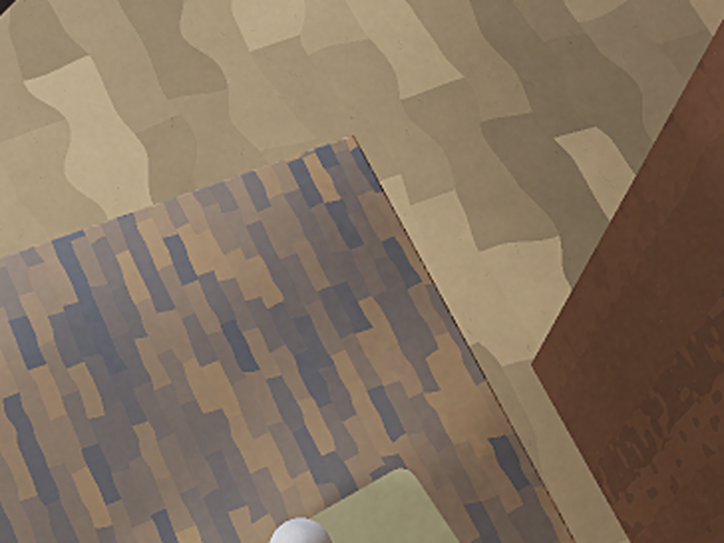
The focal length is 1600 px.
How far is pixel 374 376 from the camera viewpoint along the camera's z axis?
0.881 meters

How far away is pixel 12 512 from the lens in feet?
2.689

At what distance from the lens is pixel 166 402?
2.815 ft

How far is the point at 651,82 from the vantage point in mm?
1756
